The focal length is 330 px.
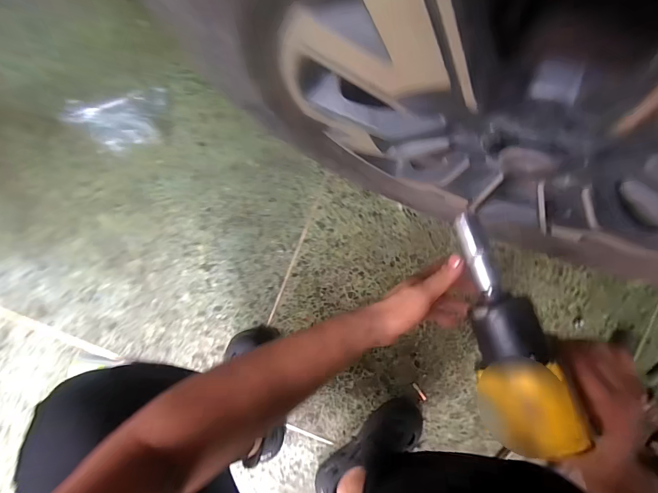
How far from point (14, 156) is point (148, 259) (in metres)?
0.494

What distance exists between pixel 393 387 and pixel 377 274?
0.275m

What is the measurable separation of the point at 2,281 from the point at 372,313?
96.3 cm

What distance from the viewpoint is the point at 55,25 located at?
2.675 ft

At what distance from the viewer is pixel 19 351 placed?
2.588 feet

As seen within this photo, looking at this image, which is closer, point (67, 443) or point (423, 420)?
point (67, 443)

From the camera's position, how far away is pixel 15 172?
87.0 cm

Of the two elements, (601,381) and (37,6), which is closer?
(601,381)

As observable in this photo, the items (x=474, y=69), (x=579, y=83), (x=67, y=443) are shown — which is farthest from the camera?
(x=67, y=443)

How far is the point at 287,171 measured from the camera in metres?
0.812

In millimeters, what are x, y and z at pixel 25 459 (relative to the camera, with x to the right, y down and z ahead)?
(-306, 214, 333)

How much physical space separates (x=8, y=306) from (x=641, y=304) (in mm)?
1478

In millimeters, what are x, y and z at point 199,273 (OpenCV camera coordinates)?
(-312, 65, 794)

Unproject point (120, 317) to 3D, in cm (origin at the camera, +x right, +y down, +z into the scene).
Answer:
(-49.4, 16.8, 78.3)

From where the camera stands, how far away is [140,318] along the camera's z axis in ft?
2.609

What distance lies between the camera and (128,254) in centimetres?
80.1

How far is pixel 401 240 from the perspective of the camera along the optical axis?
79.0cm

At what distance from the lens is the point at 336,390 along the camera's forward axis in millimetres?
794

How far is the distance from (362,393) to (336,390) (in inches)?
2.54

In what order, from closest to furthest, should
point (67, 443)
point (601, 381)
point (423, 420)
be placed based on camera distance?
point (601, 381) → point (67, 443) → point (423, 420)

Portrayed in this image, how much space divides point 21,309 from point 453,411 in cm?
107.2
